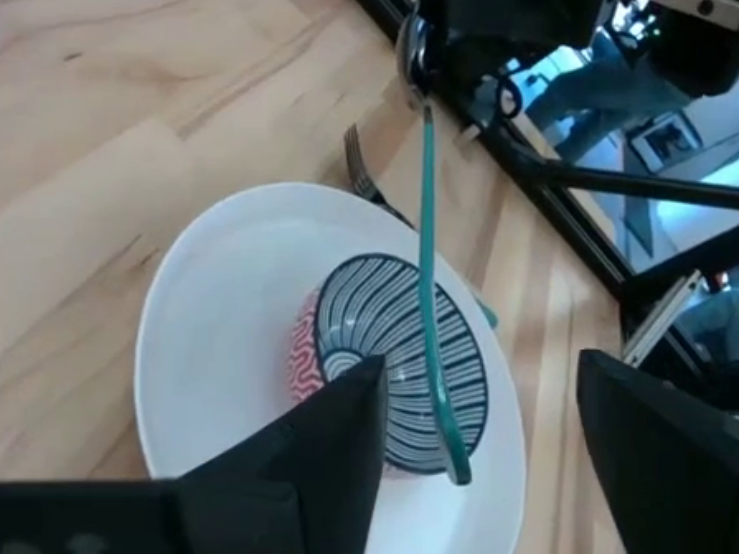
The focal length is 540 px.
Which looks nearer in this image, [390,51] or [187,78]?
[187,78]

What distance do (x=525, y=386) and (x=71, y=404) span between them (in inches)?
13.45

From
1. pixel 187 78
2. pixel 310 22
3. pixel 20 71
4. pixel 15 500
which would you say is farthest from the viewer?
pixel 310 22

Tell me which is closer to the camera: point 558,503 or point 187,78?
point 187,78

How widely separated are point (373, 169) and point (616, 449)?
381 mm

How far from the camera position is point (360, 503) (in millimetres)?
82

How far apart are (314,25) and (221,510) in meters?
0.500

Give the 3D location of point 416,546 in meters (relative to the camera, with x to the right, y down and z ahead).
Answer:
(0.027, 0.153, 0.298)

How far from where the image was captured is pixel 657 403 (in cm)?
7.5

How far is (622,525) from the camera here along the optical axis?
8.3cm

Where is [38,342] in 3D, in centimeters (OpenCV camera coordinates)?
(-13.2, 2.6, 23.0)

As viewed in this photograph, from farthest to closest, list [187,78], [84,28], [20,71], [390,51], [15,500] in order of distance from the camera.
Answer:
1. [390,51]
2. [187,78]
3. [84,28]
4. [20,71]
5. [15,500]

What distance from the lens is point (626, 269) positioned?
0.699 m

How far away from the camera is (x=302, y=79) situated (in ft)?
1.416

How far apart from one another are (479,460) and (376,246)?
163 mm

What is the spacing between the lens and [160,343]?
24.8 cm

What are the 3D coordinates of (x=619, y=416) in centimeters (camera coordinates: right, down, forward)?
(4.1, 2.3, 8.2)

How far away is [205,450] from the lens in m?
0.245

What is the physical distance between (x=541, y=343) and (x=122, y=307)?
37.4 centimetres

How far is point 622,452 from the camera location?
8.1 centimetres

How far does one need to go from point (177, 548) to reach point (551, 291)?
571mm

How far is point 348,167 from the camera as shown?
0.416m

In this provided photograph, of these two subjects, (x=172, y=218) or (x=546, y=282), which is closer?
(x=172, y=218)
